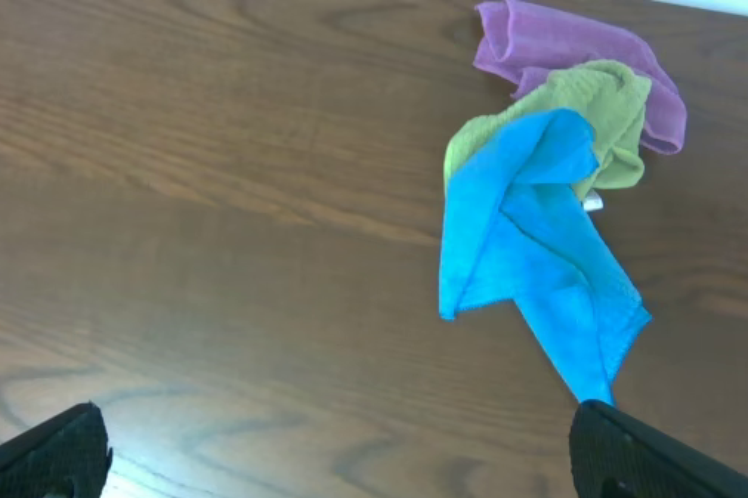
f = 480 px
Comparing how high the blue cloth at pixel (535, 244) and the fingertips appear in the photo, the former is higher.
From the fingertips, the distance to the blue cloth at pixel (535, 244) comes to 37.9 centimetres.
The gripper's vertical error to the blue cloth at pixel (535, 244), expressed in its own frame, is 8.9 centimetres down.
